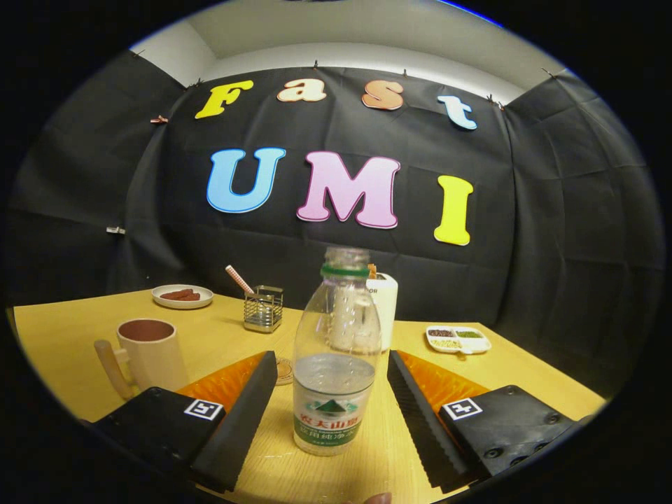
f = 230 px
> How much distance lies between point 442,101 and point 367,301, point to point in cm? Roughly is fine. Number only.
117
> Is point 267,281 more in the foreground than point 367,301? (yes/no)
No
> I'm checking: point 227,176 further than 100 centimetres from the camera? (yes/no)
No
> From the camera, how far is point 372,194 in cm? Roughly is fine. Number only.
74
